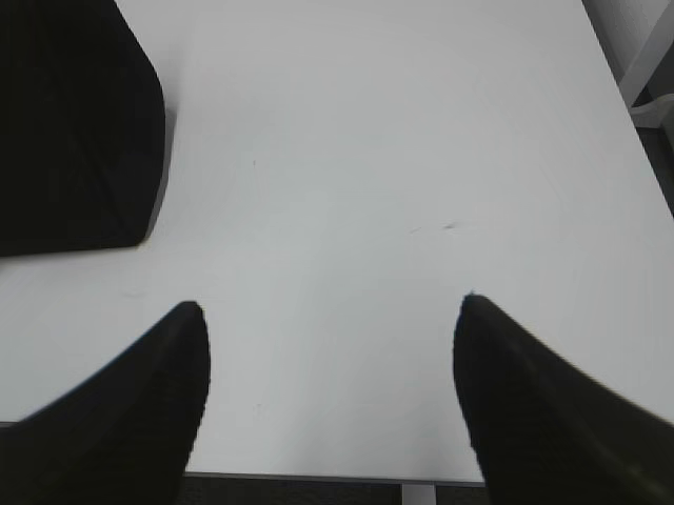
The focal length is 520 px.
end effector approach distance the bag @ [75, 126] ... 22.8 centimetres
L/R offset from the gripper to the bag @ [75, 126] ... Left: 15.7 centimetres
